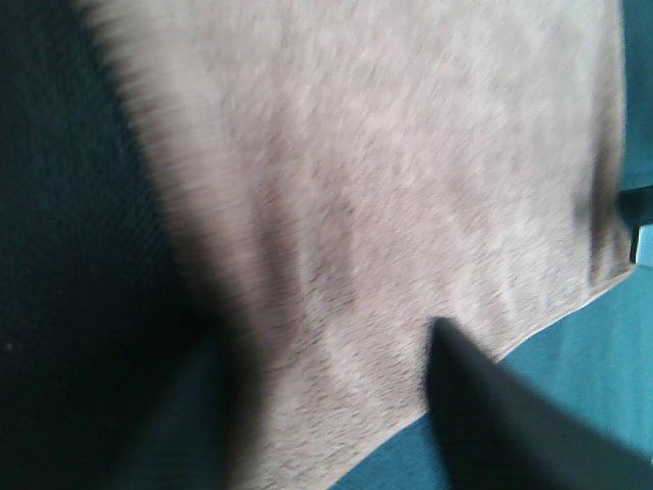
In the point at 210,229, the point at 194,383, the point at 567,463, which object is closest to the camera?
the point at 567,463

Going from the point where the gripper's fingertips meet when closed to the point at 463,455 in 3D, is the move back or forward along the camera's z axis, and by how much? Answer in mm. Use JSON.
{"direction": "back", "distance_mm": 31}

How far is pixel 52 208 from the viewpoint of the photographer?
0.091 m

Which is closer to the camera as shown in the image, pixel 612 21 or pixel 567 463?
pixel 567 463

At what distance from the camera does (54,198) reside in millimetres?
91

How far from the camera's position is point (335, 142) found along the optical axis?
137 mm

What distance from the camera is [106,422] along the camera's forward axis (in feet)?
0.246

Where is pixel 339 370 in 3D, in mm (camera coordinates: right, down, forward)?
(4, 43, 147)

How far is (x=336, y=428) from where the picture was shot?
0.148 m

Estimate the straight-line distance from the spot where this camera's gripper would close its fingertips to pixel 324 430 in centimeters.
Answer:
3.7

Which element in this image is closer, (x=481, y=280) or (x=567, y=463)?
(x=567, y=463)

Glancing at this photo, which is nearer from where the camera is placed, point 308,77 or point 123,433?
point 123,433

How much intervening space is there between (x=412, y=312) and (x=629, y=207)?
0.199 metres

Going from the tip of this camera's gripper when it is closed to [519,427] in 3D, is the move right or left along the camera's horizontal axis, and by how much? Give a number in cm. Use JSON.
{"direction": "right", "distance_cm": 2.9}

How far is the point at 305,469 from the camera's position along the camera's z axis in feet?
0.462

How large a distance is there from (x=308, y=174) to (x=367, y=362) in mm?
64

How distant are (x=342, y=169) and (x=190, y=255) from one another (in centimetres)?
5.1

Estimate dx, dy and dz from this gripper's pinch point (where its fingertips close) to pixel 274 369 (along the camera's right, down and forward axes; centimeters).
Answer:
(-1.3, 0.6, 0.9)

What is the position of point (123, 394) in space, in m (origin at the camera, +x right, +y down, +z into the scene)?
(-0.033, 0.028, 0.084)

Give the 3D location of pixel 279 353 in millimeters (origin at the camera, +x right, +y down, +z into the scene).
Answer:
(-12, 34, 130)

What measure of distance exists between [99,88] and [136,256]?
3.3 cm

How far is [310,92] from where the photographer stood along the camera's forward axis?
0.425ft

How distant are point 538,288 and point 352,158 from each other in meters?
0.141

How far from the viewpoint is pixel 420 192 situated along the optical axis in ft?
0.547

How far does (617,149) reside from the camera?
11.61 inches

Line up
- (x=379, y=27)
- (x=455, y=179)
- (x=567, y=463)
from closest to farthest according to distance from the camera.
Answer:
1. (x=567, y=463)
2. (x=379, y=27)
3. (x=455, y=179)
